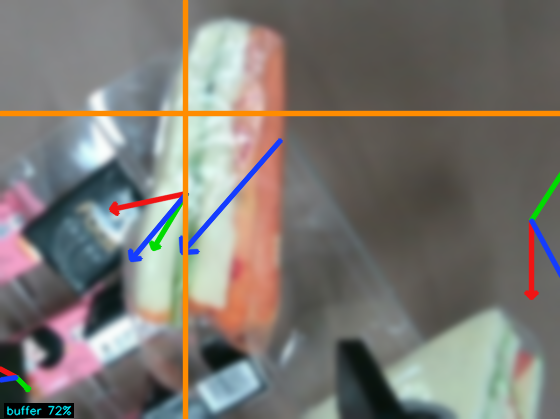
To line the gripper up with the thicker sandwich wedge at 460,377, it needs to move 127 mm to the right.
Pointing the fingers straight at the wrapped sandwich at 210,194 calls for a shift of 6 mm to the right and 37 mm up.
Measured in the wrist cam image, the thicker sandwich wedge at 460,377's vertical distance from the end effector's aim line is 63 mm down.
